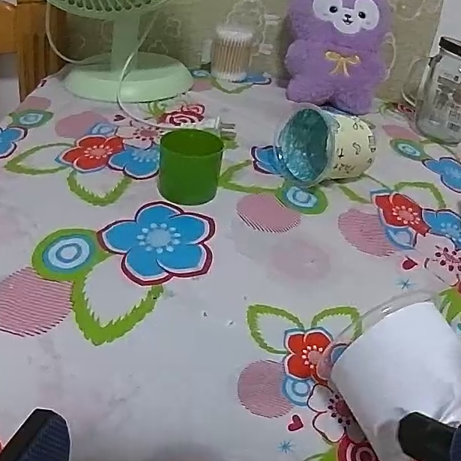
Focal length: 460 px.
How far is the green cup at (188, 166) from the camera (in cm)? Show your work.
Actual span ≈ 4.9 cm
Edges: (159, 165), (220, 168)
Span in pixels = √((220 − 159)² + (168 − 165)²) = 61 px
Depth = focal length × actual span ÷ span in pixels = 460 × 4.9 ÷ 61 = 37.0 cm
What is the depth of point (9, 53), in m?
0.594
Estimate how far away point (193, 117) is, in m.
0.508
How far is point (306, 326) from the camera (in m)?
0.293
